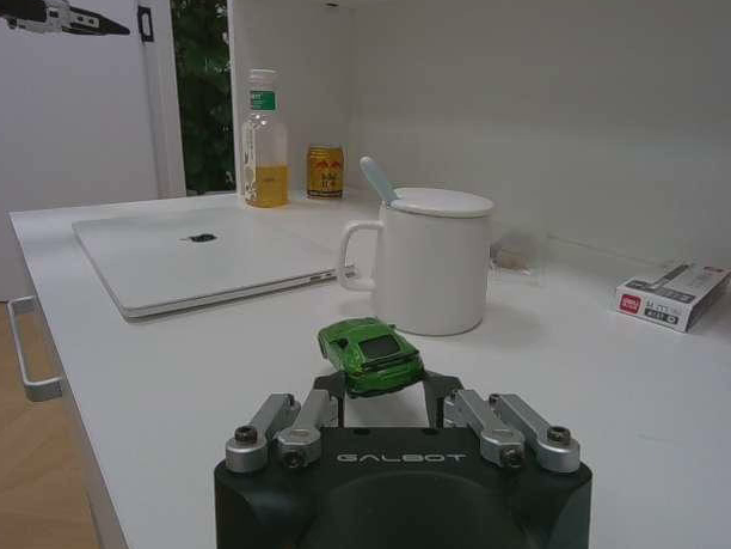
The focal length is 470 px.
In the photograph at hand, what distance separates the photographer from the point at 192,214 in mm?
618

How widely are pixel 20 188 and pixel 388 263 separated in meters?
2.03

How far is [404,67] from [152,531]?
2.552 ft

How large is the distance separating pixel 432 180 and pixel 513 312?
1.433 ft

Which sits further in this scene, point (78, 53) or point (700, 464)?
point (78, 53)

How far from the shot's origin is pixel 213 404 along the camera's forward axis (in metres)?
0.26

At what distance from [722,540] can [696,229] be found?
41.2 cm

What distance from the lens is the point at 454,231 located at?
12.82 inches

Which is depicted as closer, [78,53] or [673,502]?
[673,502]

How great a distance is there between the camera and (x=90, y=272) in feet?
1.45

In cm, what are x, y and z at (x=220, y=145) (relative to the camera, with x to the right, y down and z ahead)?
(-80.9, -72.0, 260.0)

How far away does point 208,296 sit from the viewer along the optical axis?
0.38 m

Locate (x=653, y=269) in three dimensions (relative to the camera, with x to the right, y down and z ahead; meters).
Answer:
(0.278, -0.005, 0.448)

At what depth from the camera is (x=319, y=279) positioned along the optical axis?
43.8 centimetres

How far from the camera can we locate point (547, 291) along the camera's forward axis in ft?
1.47

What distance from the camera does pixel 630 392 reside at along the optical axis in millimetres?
288

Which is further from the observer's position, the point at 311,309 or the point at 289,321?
the point at 311,309
